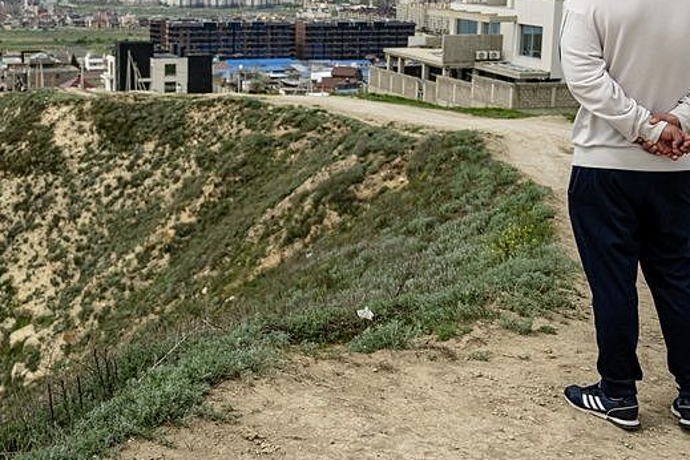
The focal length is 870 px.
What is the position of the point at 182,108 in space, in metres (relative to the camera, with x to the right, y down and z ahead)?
(-5.39, -4.03, 28.61)

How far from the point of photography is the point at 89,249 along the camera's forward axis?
24044 mm

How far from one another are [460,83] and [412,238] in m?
20.1

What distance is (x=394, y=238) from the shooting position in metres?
12.7

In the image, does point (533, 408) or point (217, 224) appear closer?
point (533, 408)

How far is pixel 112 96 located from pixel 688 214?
1117 inches

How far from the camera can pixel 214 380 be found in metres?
6.47

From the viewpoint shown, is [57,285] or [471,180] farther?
[57,285]

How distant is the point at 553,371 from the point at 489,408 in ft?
2.77

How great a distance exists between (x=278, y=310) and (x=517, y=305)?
2587 mm

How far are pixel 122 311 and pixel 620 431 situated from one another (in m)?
15.6

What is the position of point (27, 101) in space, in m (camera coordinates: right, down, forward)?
(-12.51, -4.99, 32.79)

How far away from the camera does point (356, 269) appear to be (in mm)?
11300

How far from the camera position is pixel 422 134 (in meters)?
19.7

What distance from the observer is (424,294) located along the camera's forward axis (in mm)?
8411

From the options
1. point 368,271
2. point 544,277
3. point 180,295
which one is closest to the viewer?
point 544,277

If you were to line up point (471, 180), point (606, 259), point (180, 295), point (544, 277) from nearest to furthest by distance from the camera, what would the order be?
point (606, 259) < point (544, 277) < point (471, 180) < point (180, 295)

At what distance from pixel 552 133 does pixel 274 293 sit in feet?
33.3

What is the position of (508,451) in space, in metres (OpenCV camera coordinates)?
(0.89, 1.24, 5.46)

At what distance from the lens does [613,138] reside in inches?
199

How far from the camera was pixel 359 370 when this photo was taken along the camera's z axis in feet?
22.1

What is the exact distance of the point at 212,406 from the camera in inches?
238
